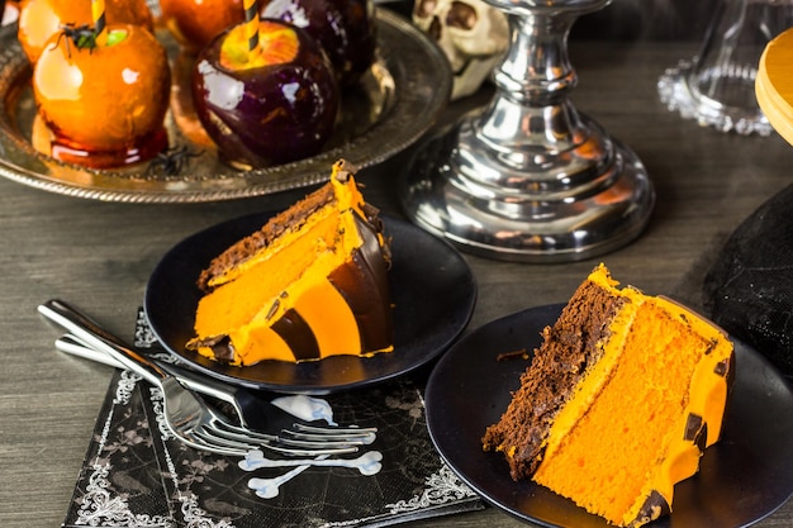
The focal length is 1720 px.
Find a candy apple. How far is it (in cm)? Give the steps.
Position in the image: (265, 95)
Opposite edges: (202, 53), (329, 136)
Size in pixels = sqrt((329 - 202)^2 + (136 - 53)^2) = 152 px
True size ≈ 8.8 cm
Distance from the camera = focal length * true size / size in pixels = 1720 * 8.8 / 152 = 99.6 cm
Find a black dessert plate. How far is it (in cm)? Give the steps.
Position in the image: (413, 300)
Opposite edges: (147, 310), (471, 308)
Size in pixels = sqrt((471 - 147)^2 + (310 - 308)^2) = 324 px
True size ≈ 17.2 cm
Distance from the camera = focal length * true size / size in pixels = 1720 * 17.2 / 324 = 91.3 cm
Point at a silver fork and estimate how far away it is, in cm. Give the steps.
Position in the image: (185, 402)
Opposite edges: (38, 310), (350, 452)
Size in pixels = sqrt((350 - 38)^2 + (452 - 310)^2) = 343 px
True size ≈ 16.8 cm
Distance from the camera = focal length * true size / size in pixels = 1720 * 16.8 / 343 = 84.2 cm
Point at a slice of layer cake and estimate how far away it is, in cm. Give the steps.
Position in the image: (302, 285)
Opposite edges: (198, 351), (380, 229)
Size in pixels = sqrt((380 - 198)^2 + (351 - 229)^2) = 219 px
True size ≈ 11.1 cm
Distance from the camera = focal length * true size / size in pixels = 1720 * 11.1 / 219 = 87.2 cm
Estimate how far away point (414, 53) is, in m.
1.14
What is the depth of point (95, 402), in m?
0.88
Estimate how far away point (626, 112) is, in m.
1.17
